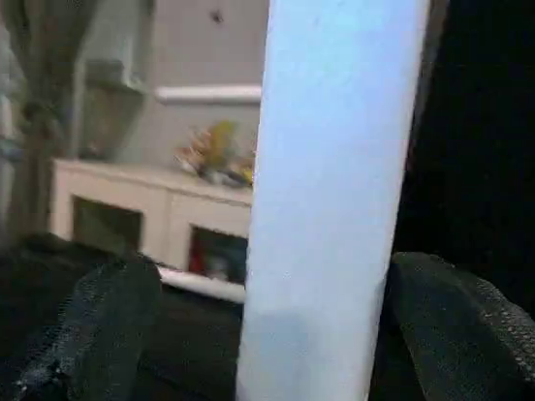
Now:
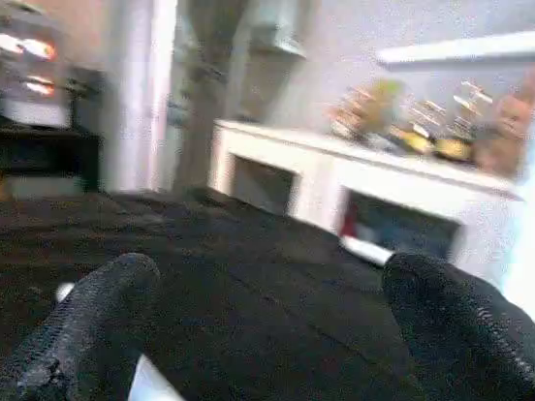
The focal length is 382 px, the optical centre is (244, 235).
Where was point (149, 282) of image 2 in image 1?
on the gripper
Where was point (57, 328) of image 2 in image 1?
on the gripper
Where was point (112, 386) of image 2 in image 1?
on the gripper
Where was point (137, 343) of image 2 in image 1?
on the gripper
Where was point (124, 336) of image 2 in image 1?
on the gripper
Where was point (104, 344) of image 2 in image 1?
on the gripper
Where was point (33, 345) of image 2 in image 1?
on the gripper
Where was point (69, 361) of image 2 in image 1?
on the gripper
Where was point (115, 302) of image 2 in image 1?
on the gripper
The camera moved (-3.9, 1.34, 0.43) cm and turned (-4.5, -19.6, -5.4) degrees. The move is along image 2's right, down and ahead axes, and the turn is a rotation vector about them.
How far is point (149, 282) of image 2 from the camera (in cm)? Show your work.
In image 1: it moves with the camera, so can't triangulate
Estimated depth: about 8.9 cm
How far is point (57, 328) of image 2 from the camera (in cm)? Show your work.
In image 1: it moves with the camera, so can't triangulate
Estimated depth: about 6.5 cm
